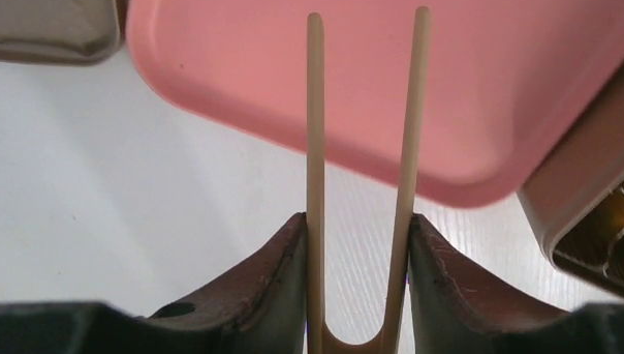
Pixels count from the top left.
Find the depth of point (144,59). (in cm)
22.8
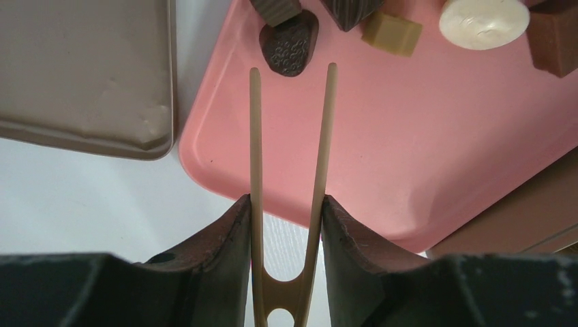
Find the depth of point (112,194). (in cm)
24.3
